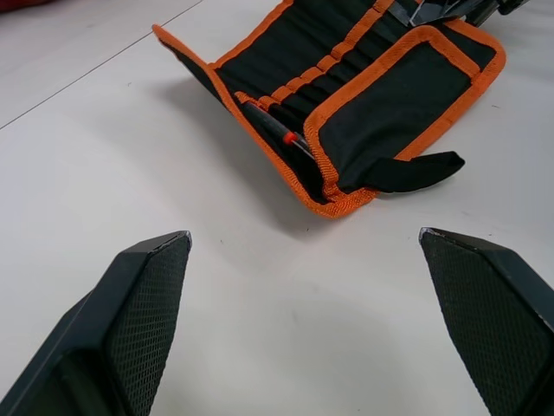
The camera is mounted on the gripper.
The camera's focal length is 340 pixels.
Measured across, the black fabric at (402, 103) comes to 0.04 m.
From the image, the width of the black strap is estimated at 0.02 m.
A straight line from the black strap at (389, 175) to the black fabric at (402, 103) would be 0.05 m long.
The longest visible dimension of the black strap is 0.05 m.
The tool roll has a depth from the camera of 0.21 m.
